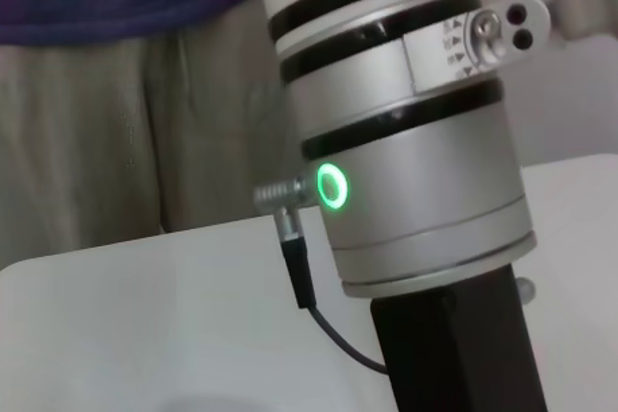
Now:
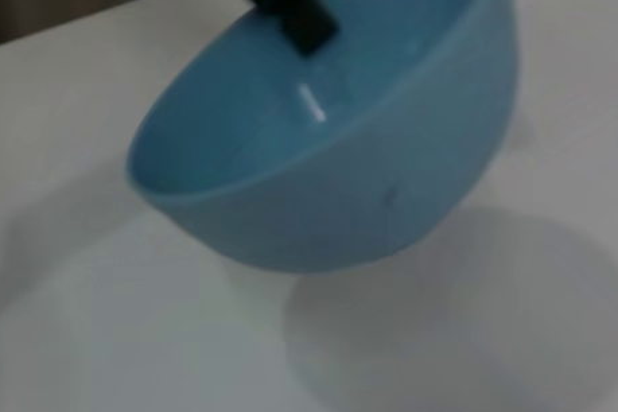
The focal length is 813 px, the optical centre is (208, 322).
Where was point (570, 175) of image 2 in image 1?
out of view
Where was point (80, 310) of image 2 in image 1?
out of view
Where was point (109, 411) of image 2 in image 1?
out of view
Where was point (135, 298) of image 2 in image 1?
out of view
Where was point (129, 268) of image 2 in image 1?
out of view
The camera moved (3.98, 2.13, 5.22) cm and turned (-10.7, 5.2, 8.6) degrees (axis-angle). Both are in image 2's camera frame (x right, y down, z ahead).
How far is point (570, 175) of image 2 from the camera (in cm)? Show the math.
Same point in image 1: out of view, so can't triangulate
Depth ≈ 41.4 cm
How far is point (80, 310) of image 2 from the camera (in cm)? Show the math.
Same point in image 1: out of view, so can't triangulate
Depth ≈ 41.5 cm
